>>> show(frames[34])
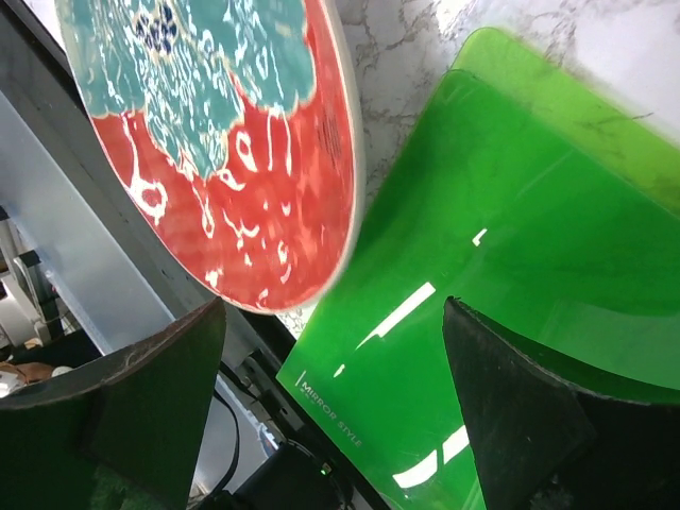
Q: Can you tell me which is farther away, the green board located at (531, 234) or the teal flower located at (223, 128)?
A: The teal flower.
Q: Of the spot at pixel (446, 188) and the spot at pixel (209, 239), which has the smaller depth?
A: The spot at pixel (446, 188).
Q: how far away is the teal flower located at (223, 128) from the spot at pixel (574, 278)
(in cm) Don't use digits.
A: Sixteen centimetres.
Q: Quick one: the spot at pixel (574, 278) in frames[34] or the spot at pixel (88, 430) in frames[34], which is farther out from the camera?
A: The spot at pixel (574, 278) in frames[34].
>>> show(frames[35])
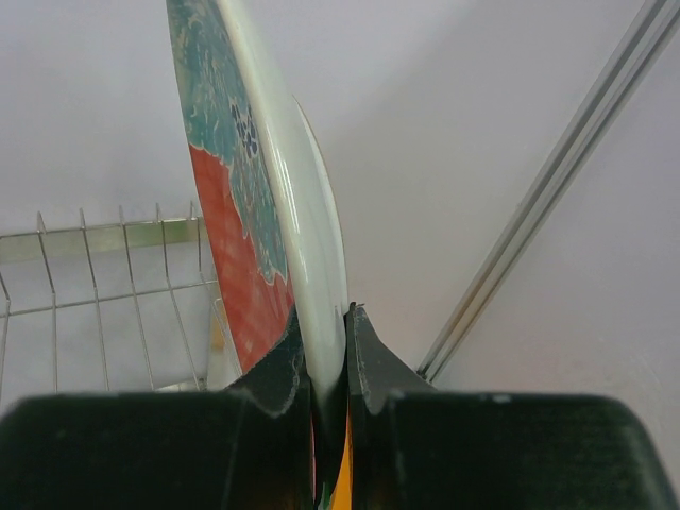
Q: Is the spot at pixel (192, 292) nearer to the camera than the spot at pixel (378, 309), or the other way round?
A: The spot at pixel (192, 292).
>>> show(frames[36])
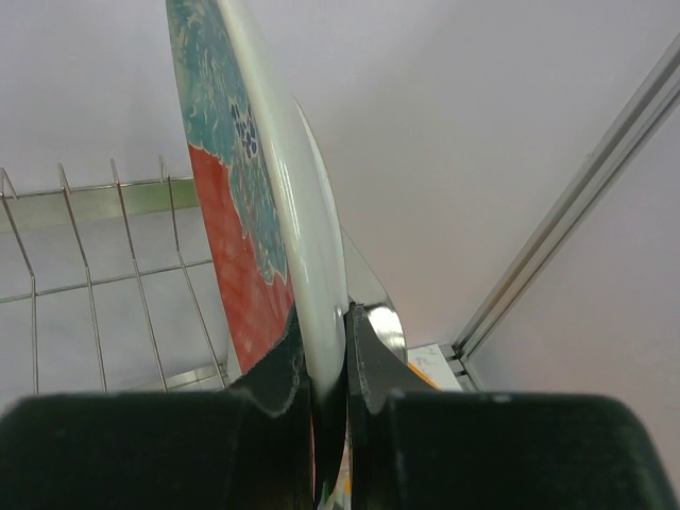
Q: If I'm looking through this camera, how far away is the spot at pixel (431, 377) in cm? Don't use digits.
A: Sixty-six centimetres.
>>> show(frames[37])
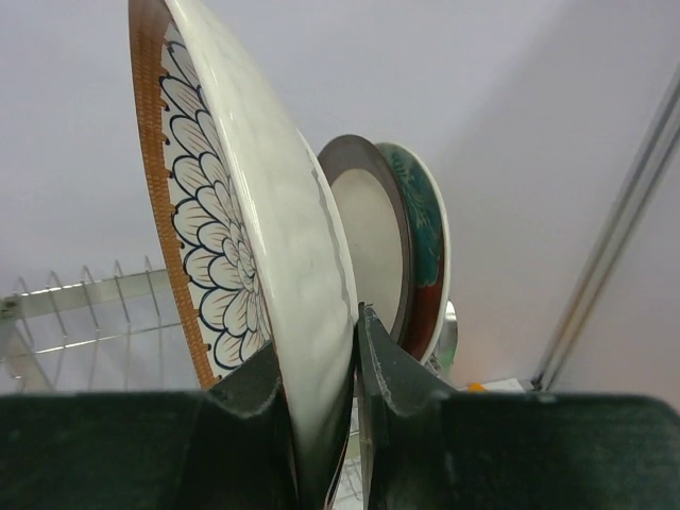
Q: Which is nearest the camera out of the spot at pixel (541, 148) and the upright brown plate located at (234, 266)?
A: The upright brown plate located at (234, 266).
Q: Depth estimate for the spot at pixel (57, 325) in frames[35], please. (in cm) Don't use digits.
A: Forty-four centimetres.
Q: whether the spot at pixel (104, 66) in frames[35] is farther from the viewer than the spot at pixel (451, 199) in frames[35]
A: No.
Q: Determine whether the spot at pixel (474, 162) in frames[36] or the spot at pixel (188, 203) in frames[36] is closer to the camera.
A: The spot at pixel (188, 203) in frames[36].
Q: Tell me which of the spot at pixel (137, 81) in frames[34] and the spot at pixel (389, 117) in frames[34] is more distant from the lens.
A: The spot at pixel (137, 81) in frames[34].
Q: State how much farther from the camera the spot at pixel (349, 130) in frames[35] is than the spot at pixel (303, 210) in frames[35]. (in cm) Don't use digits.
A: Thirty-one centimetres.
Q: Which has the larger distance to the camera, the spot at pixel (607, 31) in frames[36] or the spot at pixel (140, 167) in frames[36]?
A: The spot at pixel (607, 31) in frames[36].
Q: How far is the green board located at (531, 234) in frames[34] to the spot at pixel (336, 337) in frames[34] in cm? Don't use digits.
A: Thirteen centimetres.
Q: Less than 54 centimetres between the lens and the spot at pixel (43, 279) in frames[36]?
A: Yes.
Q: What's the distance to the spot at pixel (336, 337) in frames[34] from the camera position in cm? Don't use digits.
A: Twenty-four centimetres.
